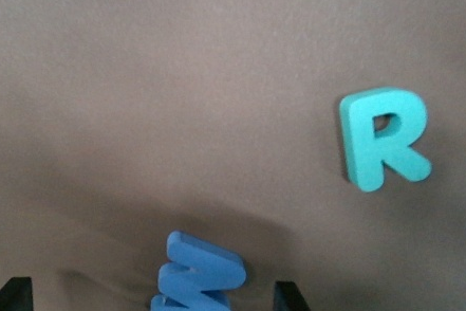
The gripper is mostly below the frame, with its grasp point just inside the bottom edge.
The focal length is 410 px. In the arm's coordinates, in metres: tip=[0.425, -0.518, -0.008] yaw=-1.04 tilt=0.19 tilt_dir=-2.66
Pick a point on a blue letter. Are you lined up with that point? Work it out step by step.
Blue letter: at (370, 147)
Spot straight below the gripper: (154, 301)
Error right in the image ≈ 0.076 m
Error up in the image ≈ 0.066 m
Image right, in the arm's axes = (cos(yaw), sin(yaw)) = (cos(-1.04), sin(-1.04)) = (0.506, -0.862)
Image up, in the arm's axes = (-sin(yaw), cos(yaw)) = (0.862, 0.506)
Move = error right × image right + error up × image up = 0.076 × (0.506, -0.862) + 0.066 × (0.862, 0.506) = (0.095, -0.032) m
Goal = tip + move = (0.425, -0.518) + (0.095, -0.032) = (0.520, -0.550) m
Distance to move = √(0.095² + (-0.032)²) = 0.100 m
Lined up (within 0.02 m)? 0.100 ≥ 0.02, so no
